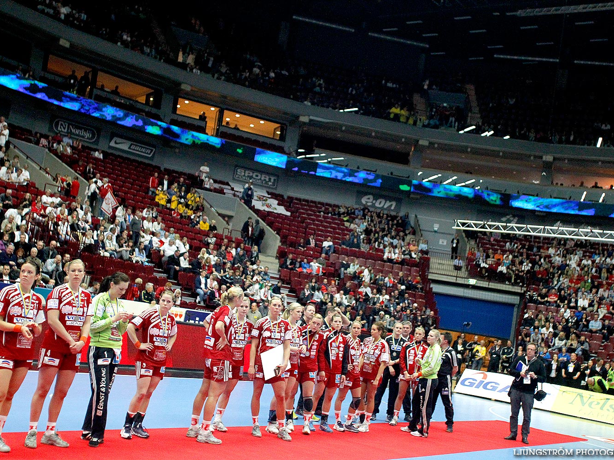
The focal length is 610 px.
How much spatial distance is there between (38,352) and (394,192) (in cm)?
2534

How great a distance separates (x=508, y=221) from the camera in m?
34.0

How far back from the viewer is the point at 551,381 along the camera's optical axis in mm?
20622

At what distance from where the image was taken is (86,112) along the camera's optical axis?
26218 mm

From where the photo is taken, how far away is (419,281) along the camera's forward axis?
88.5ft

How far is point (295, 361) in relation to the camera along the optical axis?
871cm

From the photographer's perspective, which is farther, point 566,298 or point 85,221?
point 566,298

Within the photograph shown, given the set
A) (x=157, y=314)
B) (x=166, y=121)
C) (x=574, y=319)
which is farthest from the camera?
(x=166, y=121)

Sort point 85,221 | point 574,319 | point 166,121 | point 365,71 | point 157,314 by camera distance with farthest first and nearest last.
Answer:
point 365,71 → point 166,121 → point 574,319 → point 85,221 → point 157,314

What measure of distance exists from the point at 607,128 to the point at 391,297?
18.6m

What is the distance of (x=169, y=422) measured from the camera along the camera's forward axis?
8439 mm

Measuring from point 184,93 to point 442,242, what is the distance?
16188 millimetres

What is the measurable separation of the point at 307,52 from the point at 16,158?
926 inches

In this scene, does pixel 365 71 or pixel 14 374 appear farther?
pixel 365 71

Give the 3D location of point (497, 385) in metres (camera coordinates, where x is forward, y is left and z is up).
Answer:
(20.02, -6.26, -5.12)

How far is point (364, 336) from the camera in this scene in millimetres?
20897

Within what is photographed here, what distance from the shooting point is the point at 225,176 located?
107 feet

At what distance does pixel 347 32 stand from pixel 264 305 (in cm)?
2607

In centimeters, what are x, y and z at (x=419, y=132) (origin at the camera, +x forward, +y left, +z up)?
(3368, -623, 540)

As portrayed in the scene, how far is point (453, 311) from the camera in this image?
30447mm

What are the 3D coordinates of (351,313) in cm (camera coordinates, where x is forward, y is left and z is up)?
(2232, -163, -306)

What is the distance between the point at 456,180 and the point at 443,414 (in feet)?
69.2

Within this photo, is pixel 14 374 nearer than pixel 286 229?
Yes
